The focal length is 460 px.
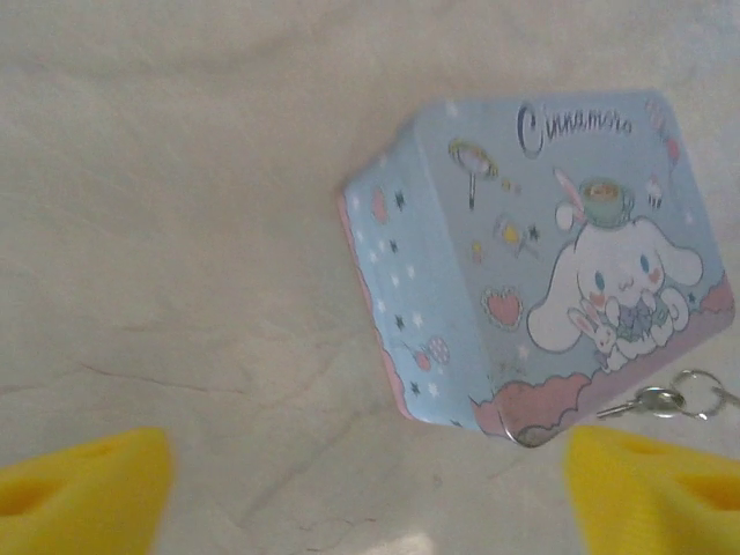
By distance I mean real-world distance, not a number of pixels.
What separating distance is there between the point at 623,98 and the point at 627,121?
12mm

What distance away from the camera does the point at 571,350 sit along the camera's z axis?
17.3 cm

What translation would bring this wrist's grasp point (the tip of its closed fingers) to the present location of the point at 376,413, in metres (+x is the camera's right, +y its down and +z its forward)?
(0.005, 0.028, 0.121)

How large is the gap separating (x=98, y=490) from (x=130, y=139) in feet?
0.517

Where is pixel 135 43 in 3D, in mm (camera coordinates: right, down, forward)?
(-98, -101, 193)

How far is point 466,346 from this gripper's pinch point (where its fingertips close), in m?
0.078

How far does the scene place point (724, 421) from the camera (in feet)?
1.122

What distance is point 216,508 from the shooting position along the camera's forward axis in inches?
6.91

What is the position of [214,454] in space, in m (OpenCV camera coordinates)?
(-0.059, 0.070, 0.179)

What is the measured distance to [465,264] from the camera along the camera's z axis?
0.156 m

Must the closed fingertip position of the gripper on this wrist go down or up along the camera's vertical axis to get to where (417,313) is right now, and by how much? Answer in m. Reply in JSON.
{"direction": "up", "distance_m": 0.021}

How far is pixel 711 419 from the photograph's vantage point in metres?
0.336

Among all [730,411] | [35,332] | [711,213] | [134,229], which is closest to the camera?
[35,332]

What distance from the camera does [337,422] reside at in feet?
0.669

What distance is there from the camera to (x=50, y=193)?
16.9cm

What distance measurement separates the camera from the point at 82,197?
174 mm

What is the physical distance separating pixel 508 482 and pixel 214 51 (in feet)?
0.858

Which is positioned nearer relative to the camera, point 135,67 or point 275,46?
point 135,67

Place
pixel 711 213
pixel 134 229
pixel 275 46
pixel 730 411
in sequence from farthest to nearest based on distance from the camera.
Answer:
pixel 711 213 > pixel 730 411 > pixel 275 46 > pixel 134 229

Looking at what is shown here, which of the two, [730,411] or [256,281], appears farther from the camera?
[730,411]

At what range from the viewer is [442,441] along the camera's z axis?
22.7 centimetres

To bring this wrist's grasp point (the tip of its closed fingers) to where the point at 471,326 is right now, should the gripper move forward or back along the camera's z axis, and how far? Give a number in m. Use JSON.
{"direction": "forward", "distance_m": 0.063}

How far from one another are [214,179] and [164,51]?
0.201 ft

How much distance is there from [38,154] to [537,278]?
0.194 meters

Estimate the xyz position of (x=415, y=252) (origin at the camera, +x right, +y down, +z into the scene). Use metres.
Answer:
(0.020, -0.010, 0.174)

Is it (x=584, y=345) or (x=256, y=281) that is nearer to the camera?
(x=584, y=345)

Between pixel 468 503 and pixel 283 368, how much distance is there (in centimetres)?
11.9
